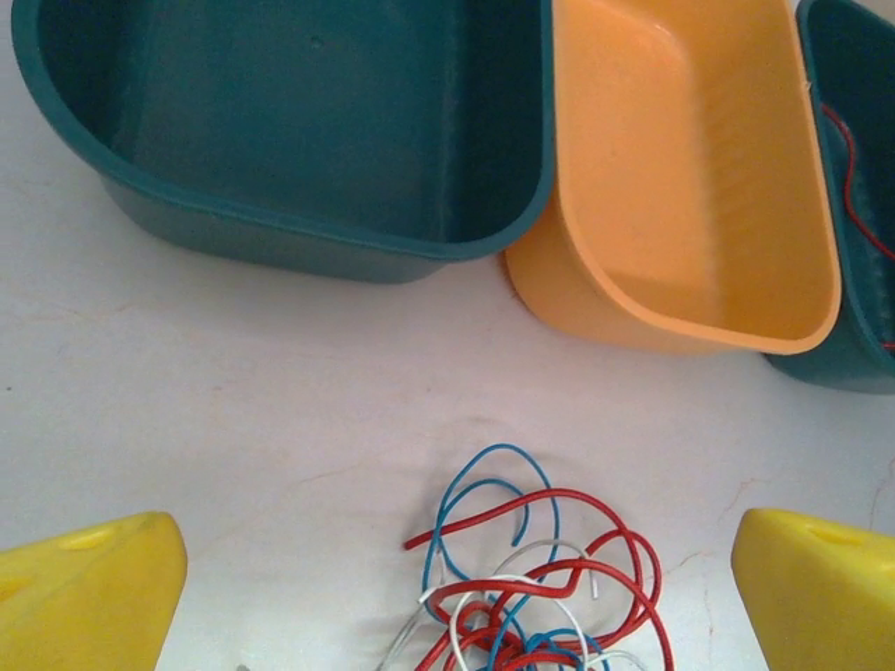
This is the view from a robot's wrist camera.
Q: how far are the fingertips from the orange bin at pixel x=681, y=238 (centimetres)? Roughly is fine. 27cm
wrist cam says up or down from the gripper's centerline for the dark teal bin at pixel x=343, y=139? up
What left-right shift would put the TCP in line with the dark teal bin at pixel x=343, y=139 (centimetres)? Roughly is fine. left 5cm
How far past the fingertips, in the pointing direction, is the dark teal bin at pixel x=343, y=139 (centimetres)? Roughly is fine. 18cm
